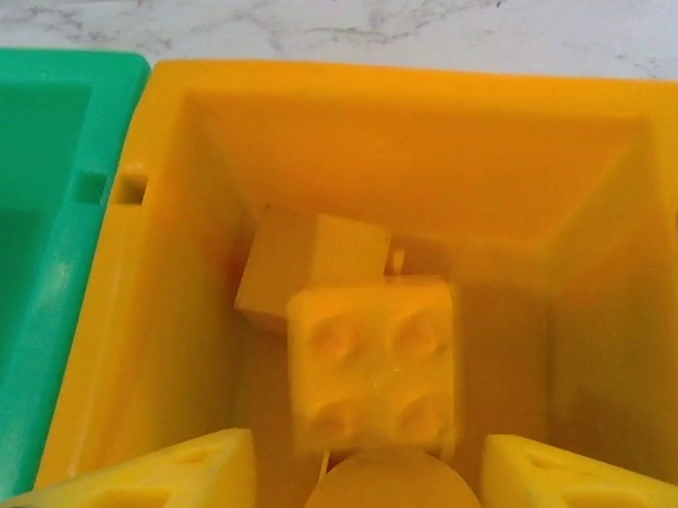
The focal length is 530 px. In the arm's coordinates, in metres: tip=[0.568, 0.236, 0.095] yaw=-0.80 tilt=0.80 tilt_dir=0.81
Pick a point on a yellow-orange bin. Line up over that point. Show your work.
Yellow-orange bin: at (407, 120)
Where the gripper would land: (373, 460)
Gap right in the picture ~ 0.007 m
Gap up in the picture ~ 0.071 m
Picture right, in the arm's axes = (cos(yaw), sin(yaw)) = (cos(-0.80), sin(-0.80)) = (0.697, -0.717)
Picture up, in the arm's axes = (-sin(yaw), cos(yaw)) = (0.717, 0.697)
Move = gap right * picture right + gap up * picture up = 0.007 * (0.697, -0.717) + 0.071 * (0.717, 0.697) = (0.056, 0.044) m
New position = tip + move = (0.568, 0.236) + (0.056, 0.044) = (0.624, 0.280) m
Length of the move = sqrt(0.056**2 + 0.044**2) = 0.071 m
Already lined up (within 0.02 m)? 0.071 >= 0.02, so no
